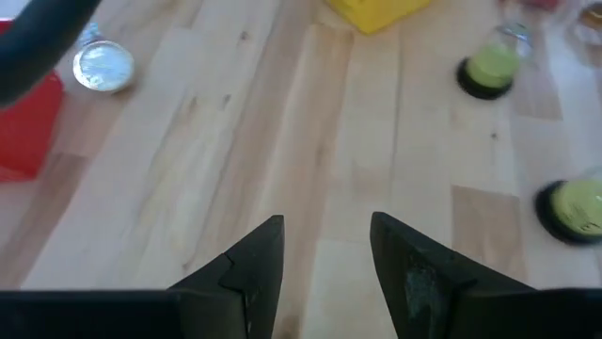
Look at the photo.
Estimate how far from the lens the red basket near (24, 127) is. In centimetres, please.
20.5
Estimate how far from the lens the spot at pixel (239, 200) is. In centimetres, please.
21.3
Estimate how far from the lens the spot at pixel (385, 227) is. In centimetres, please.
9.2
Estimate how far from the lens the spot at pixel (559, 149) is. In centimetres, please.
23.1
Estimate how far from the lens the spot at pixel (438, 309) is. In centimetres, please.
6.4
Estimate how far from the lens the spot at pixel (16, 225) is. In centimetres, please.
20.5
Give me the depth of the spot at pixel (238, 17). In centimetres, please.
29.8
